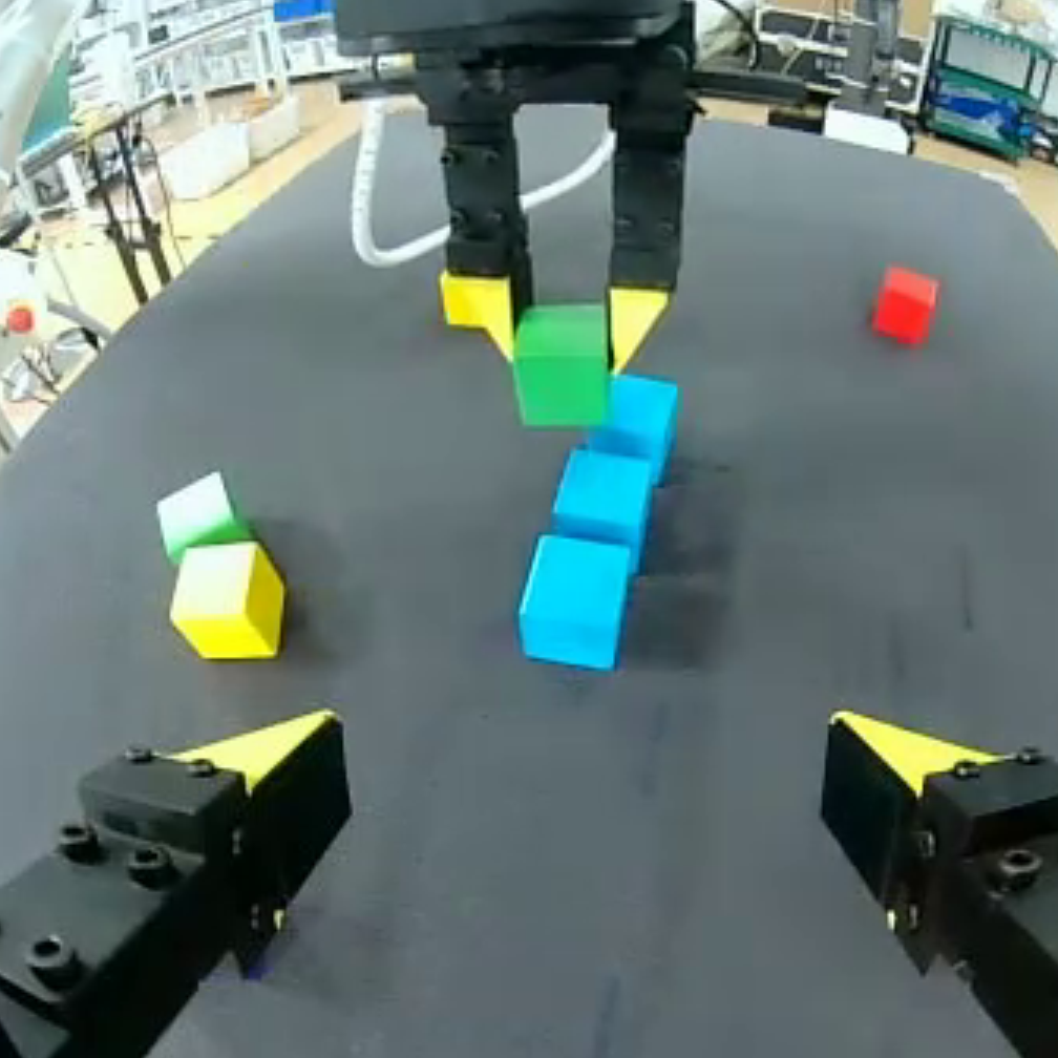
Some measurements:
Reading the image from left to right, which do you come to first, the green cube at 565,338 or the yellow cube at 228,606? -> the yellow cube
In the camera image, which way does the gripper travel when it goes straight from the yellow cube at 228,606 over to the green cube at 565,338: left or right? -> right
